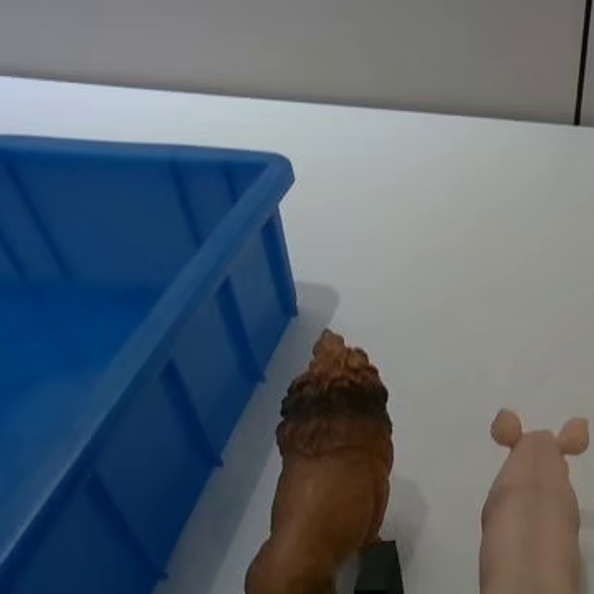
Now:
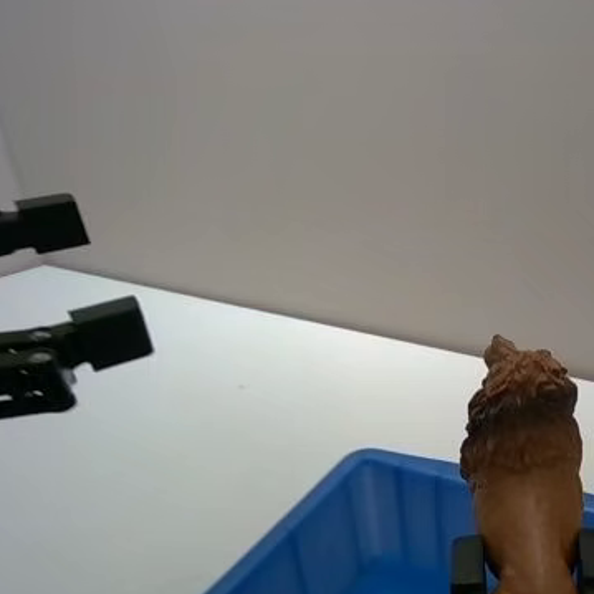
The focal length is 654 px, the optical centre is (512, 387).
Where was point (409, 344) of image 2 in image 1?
[59, 86]
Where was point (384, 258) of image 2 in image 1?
out of view
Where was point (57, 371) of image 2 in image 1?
out of view
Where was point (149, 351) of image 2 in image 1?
out of view
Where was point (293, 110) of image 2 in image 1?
out of view
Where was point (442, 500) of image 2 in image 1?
[29, 187]
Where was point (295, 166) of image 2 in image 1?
out of view
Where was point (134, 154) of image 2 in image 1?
out of view
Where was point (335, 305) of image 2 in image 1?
out of view
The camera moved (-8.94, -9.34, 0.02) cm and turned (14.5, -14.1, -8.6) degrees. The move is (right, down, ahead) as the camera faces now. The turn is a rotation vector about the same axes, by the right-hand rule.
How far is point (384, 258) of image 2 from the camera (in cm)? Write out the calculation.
Match in image 1: out of view, so can't triangulate
Depth by eye ≈ 60.5 cm
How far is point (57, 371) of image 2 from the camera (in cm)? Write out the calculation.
Match in image 1: out of view, so can't triangulate
Depth by eye ≈ 18.0 cm
